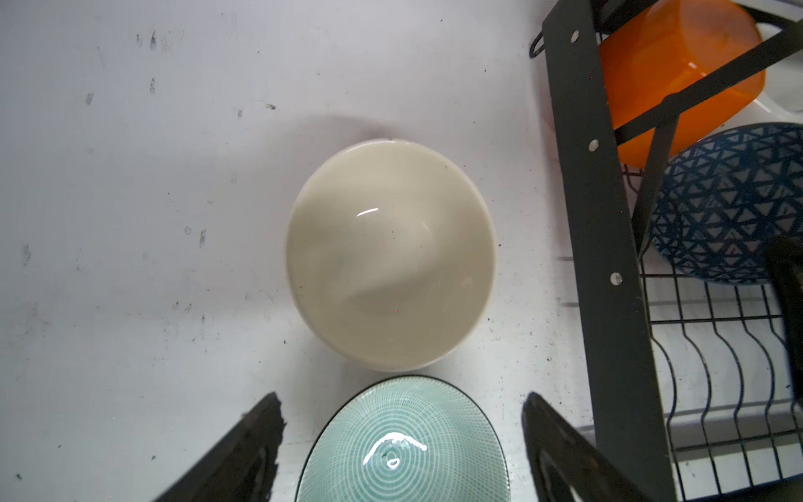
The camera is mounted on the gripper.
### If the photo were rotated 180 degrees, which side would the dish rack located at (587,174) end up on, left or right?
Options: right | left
left

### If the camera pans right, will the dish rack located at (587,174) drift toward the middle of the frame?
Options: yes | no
yes

